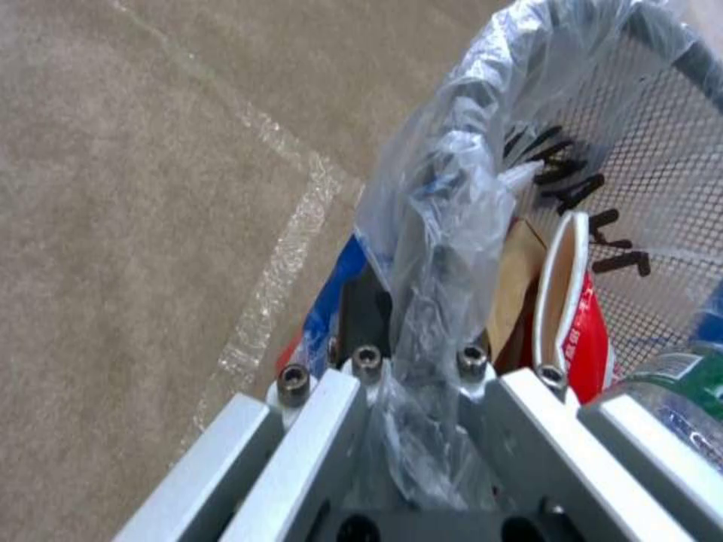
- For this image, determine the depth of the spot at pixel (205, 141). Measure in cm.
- around 54.4 cm
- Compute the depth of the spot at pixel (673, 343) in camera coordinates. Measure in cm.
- around 18.7 cm
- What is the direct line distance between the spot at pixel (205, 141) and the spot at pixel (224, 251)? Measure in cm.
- around 14.7 cm
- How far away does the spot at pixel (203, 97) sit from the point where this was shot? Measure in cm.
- around 57.6 cm
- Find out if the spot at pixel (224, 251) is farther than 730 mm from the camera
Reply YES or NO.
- NO
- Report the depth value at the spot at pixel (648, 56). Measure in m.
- around 0.132 m
